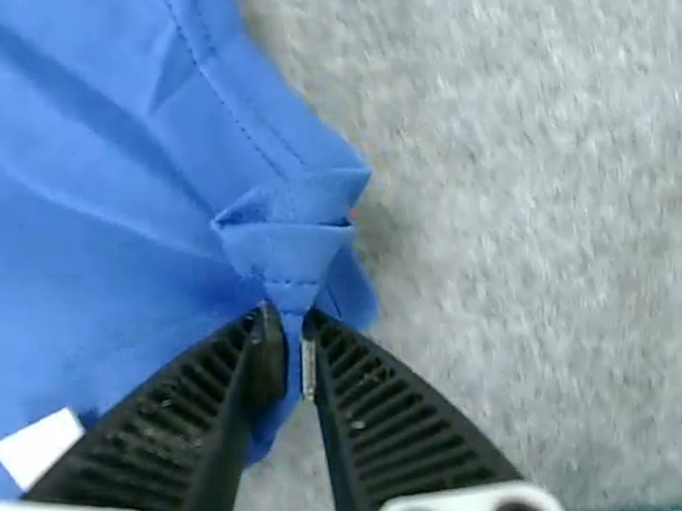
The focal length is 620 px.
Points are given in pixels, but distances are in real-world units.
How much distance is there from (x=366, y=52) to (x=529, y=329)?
0.337 ft

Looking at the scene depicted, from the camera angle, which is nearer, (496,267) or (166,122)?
(166,122)

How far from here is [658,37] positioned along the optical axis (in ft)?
0.772

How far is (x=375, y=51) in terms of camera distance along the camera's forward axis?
19.4 centimetres

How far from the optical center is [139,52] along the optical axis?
0.154 meters

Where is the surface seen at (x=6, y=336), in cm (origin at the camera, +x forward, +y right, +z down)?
(15.1, -8.2, 2.0)

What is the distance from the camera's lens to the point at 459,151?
0.202 m

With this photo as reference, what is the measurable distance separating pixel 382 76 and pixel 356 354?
0.360 feet

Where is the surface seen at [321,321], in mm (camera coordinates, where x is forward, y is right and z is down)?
(129, -4, 14)

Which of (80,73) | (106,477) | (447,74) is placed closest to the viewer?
(106,477)

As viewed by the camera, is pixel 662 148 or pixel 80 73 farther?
pixel 662 148

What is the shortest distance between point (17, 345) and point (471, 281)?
0.131m

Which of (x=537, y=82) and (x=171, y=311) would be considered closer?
(x=171, y=311)

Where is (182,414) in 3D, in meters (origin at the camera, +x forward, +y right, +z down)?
(0.098, -0.025, 0.025)

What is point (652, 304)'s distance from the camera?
0.223 meters

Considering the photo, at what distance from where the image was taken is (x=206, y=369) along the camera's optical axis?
0.111m

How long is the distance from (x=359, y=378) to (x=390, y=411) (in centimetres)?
1.1

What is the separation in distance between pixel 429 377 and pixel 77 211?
11.2cm

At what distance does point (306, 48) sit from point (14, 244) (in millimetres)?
99

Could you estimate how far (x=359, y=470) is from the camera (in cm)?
8.7

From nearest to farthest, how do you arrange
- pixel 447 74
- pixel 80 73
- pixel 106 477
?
1. pixel 106 477
2. pixel 80 73
3. pixel 447 74

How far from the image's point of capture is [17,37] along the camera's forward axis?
0.492ft

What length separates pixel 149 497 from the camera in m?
0.081
